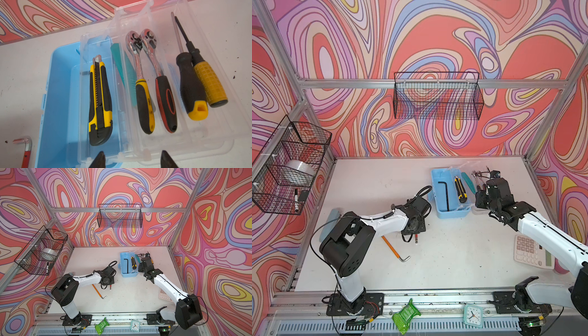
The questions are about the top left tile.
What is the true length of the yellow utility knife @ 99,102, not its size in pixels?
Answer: 142 mm
